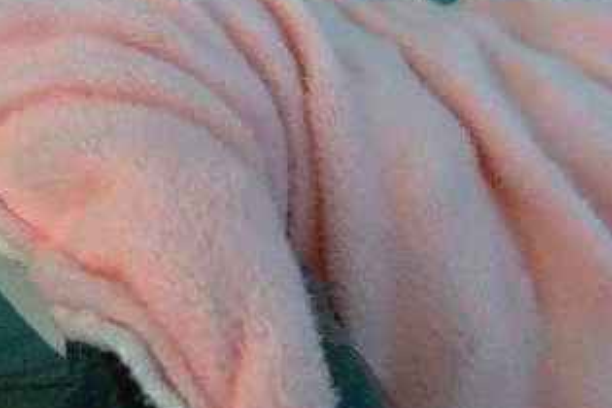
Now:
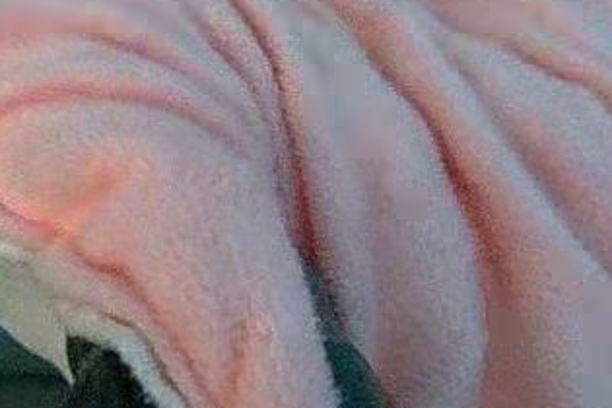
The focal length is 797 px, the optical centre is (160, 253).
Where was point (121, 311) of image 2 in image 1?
moved
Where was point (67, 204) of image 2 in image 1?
moved
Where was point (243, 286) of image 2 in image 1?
moved
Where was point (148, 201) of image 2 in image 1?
moved
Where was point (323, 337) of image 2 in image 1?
on the gripper
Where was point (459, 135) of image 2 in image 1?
moved
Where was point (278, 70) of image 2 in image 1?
moved
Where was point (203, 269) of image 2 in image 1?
moved
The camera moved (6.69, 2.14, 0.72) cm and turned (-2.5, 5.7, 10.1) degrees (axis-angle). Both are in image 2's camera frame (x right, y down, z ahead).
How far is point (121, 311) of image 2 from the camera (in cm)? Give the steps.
Same point in image 1: it moved, so can't triangulate
Depth by eye ≈ 6.8 cm
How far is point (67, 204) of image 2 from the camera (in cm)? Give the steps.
Same point in image 1: it moved, so can't triangulate
Depth by eye ≈ 7.7 cm
